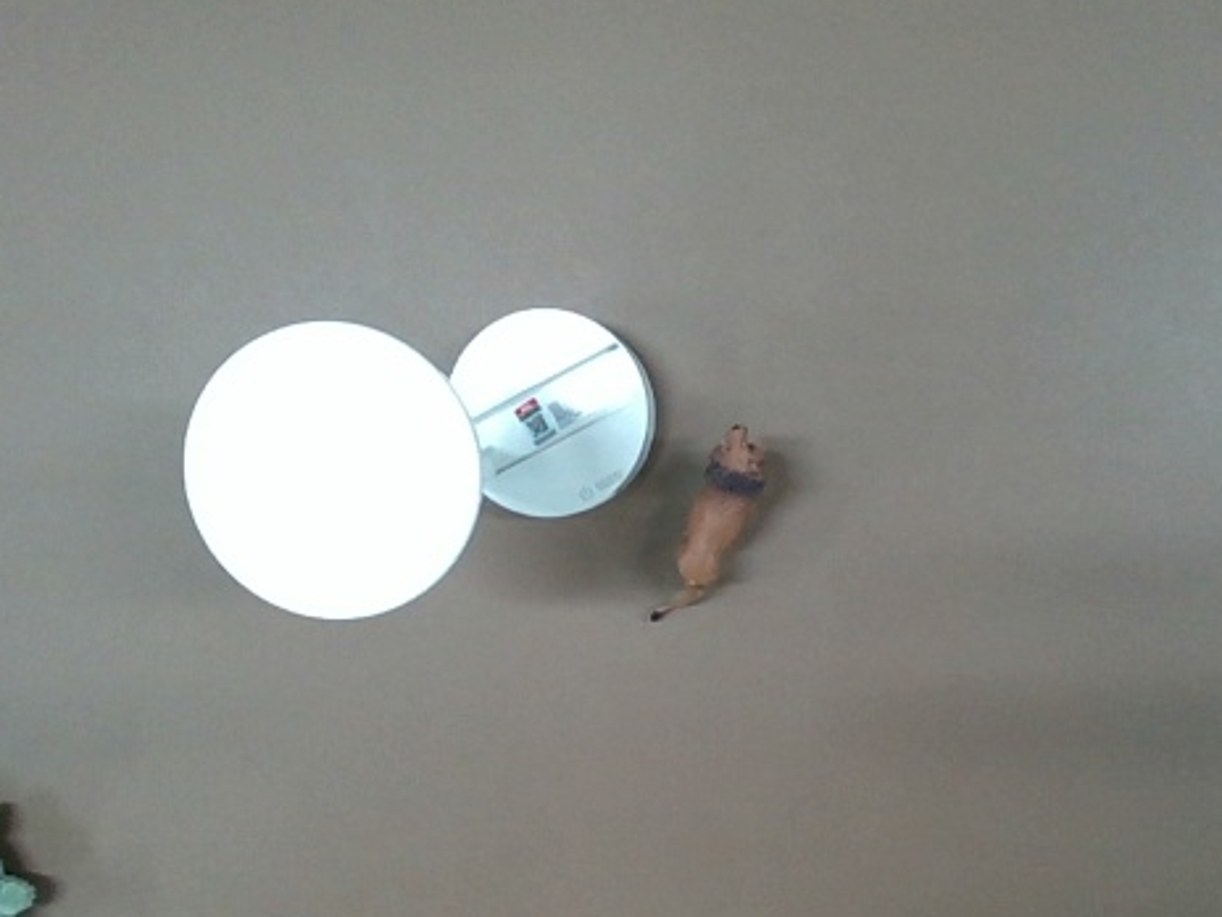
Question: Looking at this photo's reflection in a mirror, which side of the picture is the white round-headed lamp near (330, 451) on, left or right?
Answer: Right.

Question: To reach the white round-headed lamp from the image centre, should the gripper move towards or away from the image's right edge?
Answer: Away from.

